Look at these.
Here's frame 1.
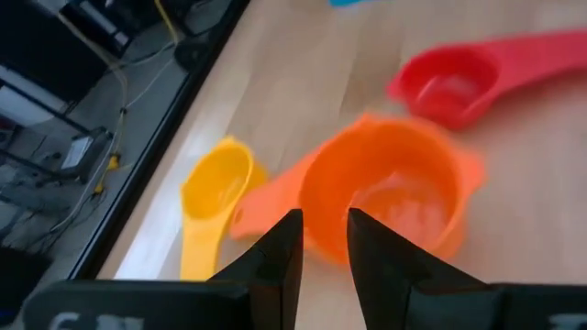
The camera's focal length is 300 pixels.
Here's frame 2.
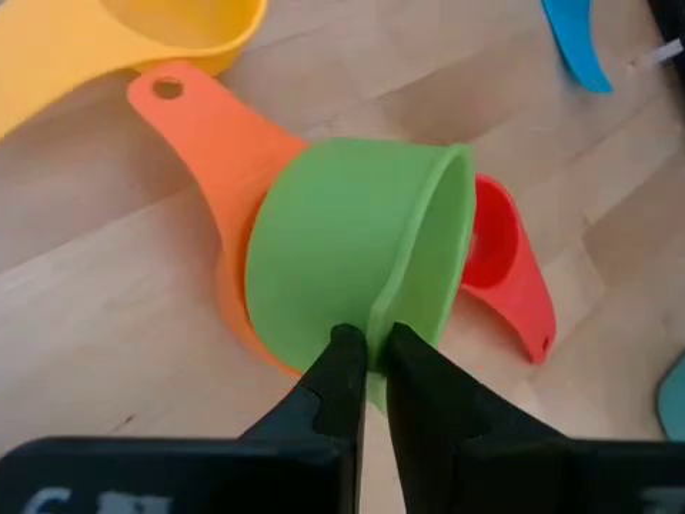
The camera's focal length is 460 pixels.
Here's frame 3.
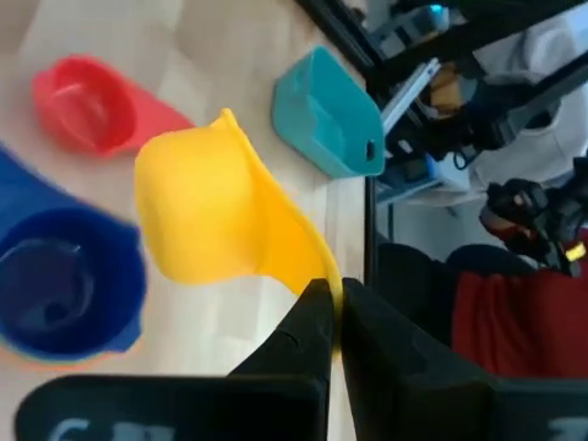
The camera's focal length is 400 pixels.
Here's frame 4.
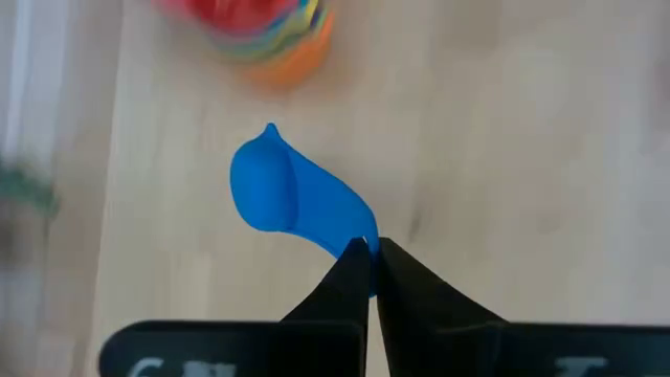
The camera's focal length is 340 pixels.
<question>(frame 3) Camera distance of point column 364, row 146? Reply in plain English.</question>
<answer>The distance between the camera and point column 364, row 146 comes out to 52.2 cm.</answer>
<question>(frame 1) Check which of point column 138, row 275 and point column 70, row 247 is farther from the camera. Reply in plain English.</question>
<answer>Between point column 70, row 247 and point column 138, row 275, the one that lies farther from the camera is point column 70, row 247.</answer>
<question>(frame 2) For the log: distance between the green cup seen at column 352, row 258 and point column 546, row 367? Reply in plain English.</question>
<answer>The green cup seen at column 352, row 258 and point column 546, row 367 are 22.8 cm apart.</answer>
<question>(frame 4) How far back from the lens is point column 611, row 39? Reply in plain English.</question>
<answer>The range from the camera to point column 611, row 39 is 22.0 cm.</answer>
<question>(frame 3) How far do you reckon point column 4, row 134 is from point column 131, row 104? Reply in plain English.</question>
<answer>From point column 4, row 134 to point column 131, row 104 it is 7.7 cm.</answer>
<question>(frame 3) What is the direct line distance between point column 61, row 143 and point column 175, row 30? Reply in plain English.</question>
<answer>Going straight from point column 61, row 143 to point column 175, row 30 covers 16.2 cm.</answer>
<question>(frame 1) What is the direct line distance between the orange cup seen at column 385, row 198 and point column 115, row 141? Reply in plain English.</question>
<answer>The straight-line distance between the orange cup seen at column 385, row 198 and point column 115, row 141 is 278.8 cm.</answer>
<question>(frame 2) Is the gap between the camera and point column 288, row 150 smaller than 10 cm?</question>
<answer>No.</answer>
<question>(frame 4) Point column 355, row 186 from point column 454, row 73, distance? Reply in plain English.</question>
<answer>The Euclidean distance from point column 355, row 186 to point column 454, row 73 measures 10.3 cm.</answer>
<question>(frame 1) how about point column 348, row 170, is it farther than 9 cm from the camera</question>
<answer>Yes.</answer>
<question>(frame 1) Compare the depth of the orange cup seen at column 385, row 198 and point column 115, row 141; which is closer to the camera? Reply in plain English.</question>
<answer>Looking at the orange cup seen at column 385, row 198 and point column 115, row 141, what sits nearer the lens is the orange cup seen at column 385, row 198.</answer>
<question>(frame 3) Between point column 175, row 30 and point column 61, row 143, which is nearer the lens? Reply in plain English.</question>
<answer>Comparing point column 61, row 143 and point column 175, row 30, the smaller distance from the camera belongs to point column 61, row 143.</answer>
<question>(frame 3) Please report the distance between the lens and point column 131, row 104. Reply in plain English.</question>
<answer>Point column 131, row 104 appears at a camera distance of 27.2 cm.</answer>
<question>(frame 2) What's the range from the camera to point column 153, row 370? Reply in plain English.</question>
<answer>The camera sees point column 153, row 370 at a depth of 18.9 cm.</answer>
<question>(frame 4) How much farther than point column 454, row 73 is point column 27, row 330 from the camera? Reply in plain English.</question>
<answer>Compared with point column 454, row 73, point column 27, row 330 is farther from the lens by 3.7 cm.</answer>
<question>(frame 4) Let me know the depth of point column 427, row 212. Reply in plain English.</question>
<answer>From where the picture was taken, point column 427, row 212 is about 23.3 cm away.</answer>
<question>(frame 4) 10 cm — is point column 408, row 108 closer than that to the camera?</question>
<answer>No.</answer>
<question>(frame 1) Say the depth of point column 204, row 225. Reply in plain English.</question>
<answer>The distance between the lens and point column 204, row 225 is 21.7 cm.</answer>
